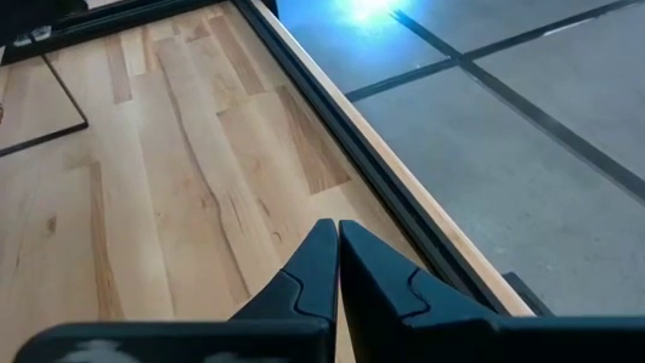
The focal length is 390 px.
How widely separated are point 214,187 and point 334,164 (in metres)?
0.117

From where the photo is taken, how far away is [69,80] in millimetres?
527

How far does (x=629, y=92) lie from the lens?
5.700 ft

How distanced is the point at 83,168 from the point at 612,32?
99.42 inches

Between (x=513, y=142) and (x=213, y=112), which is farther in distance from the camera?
(x=513, y=142)

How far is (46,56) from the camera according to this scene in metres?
0.579

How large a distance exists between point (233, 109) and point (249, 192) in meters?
0.133

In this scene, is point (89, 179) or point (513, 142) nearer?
point (89, 179)

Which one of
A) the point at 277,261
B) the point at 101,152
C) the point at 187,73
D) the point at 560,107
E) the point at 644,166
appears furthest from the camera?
the point at 560,107

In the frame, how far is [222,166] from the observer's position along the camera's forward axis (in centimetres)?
39.1

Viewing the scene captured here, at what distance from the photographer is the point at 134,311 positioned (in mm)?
294

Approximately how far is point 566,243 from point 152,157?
4.309ft

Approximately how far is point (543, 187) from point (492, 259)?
383 millimetres

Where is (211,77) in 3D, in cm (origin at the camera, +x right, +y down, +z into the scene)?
(-14.3, -13.5, 50.3)

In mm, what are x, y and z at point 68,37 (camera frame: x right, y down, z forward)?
(-394, -225, 589)

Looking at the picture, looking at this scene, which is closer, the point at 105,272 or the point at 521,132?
the point at 105,272

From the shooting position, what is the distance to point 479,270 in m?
0.283

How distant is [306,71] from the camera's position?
0.476 meters

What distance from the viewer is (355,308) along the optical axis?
87mm

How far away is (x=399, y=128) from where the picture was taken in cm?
171.3

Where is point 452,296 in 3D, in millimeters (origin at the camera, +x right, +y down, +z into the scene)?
(22, 19, 67)

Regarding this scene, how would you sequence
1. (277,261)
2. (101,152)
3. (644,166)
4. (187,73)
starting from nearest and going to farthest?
(277,261) → (101,152) → (187,73) → (644,166)

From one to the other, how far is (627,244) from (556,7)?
5.351ft
